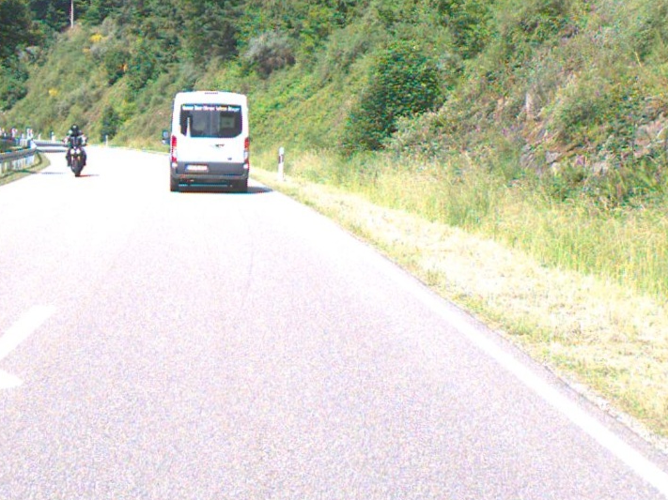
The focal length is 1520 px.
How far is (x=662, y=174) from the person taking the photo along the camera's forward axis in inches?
895

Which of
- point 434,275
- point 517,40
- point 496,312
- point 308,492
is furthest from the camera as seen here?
point 517,40

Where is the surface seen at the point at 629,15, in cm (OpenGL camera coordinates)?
(654, 496, -3367)

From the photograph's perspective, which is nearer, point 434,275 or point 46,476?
point 46,476

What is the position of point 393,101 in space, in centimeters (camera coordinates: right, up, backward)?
(203, 484, -5186)

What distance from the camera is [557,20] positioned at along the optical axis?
45648 millimetres

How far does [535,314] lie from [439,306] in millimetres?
1134

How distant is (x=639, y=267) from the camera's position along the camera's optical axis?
15.5 metres

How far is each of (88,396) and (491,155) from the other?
28.4m

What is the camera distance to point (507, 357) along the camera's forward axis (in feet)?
35.1

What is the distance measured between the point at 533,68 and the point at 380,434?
3124cm

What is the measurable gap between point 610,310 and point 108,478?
23.6ft

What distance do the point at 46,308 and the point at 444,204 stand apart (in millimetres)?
15975

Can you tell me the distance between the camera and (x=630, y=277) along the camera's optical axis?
51.1 ft

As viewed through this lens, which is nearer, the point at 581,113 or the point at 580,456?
the point at 580,456

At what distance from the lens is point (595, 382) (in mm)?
9950

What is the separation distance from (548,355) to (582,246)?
721 cm

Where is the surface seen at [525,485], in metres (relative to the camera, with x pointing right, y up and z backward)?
(0.85, -0.99, -6.87)

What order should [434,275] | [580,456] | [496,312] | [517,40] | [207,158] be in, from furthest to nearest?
[517,40], [207,158], [434,275], [496,312], [580,456]

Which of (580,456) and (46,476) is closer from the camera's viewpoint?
(46,476)

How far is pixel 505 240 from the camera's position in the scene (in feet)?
71.6

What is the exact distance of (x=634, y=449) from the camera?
7696mm

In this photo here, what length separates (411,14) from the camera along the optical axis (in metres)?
65.8
